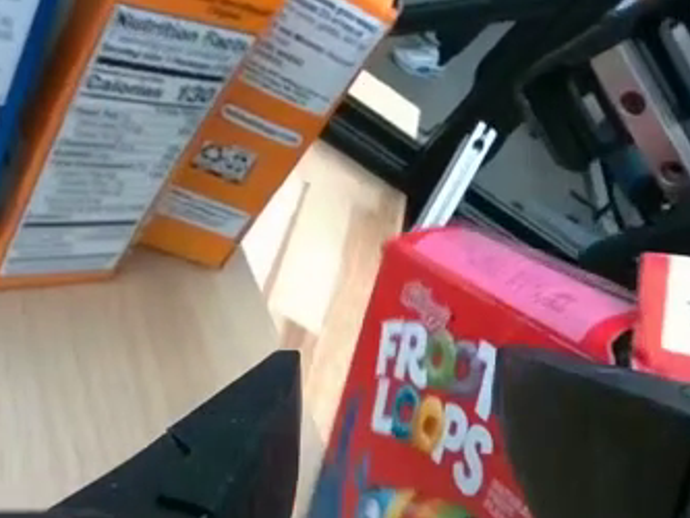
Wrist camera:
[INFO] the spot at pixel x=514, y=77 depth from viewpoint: 633 mm.
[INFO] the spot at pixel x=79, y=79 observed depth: 146 mm.
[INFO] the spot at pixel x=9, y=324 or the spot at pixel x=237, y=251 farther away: The spot at pixel x=237, y=251.
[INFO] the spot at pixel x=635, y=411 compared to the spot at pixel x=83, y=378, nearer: The spot at pixel x=635, y=411.
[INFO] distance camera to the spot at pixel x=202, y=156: 206 mm.
